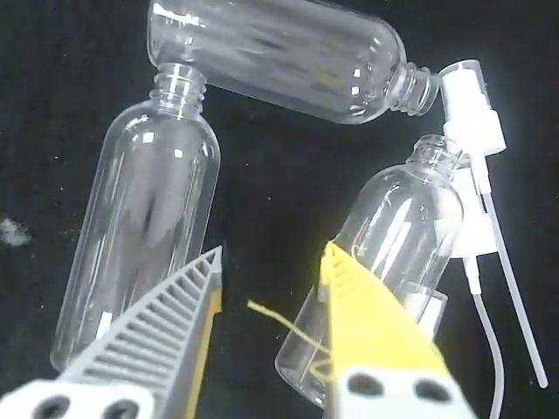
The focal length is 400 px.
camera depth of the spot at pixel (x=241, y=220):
17.2 centimeters
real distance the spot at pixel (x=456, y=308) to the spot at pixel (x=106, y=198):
15.5 centimeters
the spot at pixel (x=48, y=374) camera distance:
15.9 centimeters
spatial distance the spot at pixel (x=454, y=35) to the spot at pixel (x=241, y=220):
13.4 centimeters
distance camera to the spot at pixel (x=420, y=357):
8.6 centimeters
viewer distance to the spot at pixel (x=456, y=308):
18.0 centimeters
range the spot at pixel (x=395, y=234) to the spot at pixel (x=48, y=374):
14.7 centimeters
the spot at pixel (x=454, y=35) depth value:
19.0 centimeters
